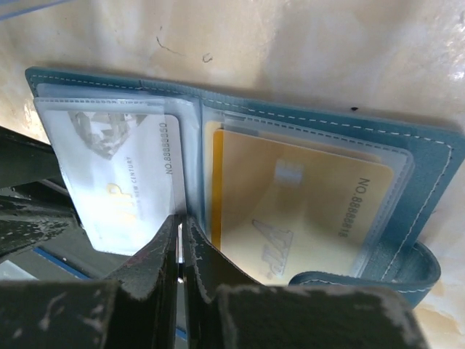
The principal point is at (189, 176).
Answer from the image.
1. In centimeters, what are the coordinates of the gold credit card in a camera-aligned frame (x right, y down, z forward) whose origin is the gripper's fingertip point?
(4.2, -1.2, -3.9)
